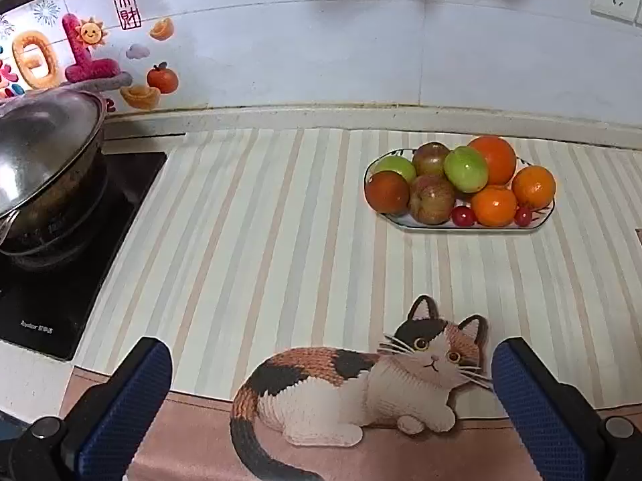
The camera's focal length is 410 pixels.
Input: Laying a cloth over one half of the frame, left or right, which half leaves the green apple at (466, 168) covered?
Output: Right.
Input: Does the right side of the frame lie nearer to the fruit plate at (540, 217) than the left side does?
Output: Yes.
